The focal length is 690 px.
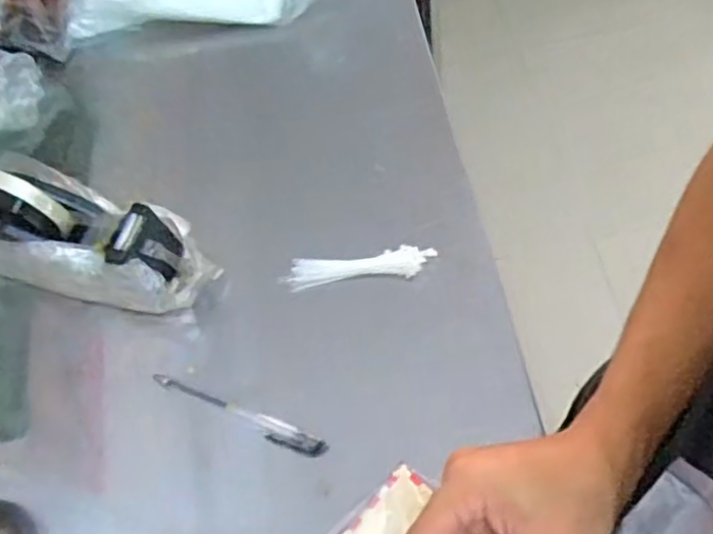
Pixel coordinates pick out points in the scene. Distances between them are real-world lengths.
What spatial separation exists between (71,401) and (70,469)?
6.0 cm

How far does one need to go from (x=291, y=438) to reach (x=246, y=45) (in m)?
0.451

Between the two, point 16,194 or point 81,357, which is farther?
point 81,357

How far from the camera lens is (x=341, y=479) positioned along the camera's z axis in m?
0.485

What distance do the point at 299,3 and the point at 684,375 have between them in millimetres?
539

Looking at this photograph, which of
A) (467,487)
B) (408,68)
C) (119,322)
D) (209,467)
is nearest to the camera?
(467,487)

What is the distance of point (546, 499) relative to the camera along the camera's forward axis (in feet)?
1.127

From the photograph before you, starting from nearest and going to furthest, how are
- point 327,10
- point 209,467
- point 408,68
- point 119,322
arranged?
point 209,467
point 119,322
point 327,10
point 408,68

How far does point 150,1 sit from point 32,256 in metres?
0.324

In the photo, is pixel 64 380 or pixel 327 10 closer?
pixel 64 380

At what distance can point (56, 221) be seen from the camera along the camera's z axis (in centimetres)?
52.9

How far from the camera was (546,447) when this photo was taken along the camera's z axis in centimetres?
36.0

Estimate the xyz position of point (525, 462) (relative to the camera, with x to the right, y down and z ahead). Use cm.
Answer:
(8.6, 9.9, 35.2)

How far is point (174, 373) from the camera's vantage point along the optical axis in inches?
21.18

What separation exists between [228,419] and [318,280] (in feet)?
0.426

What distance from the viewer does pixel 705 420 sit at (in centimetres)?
34.9

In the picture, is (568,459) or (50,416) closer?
(568,459)

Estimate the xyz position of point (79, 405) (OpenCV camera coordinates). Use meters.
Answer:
(-0.225, 0.112, 0.559)

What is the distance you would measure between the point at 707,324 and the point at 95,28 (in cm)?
65.9

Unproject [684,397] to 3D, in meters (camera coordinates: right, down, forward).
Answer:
(0.170, 0.068, 0.358)

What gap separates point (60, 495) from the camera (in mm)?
523

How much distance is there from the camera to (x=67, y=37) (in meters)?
0.744

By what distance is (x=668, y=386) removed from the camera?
357mm
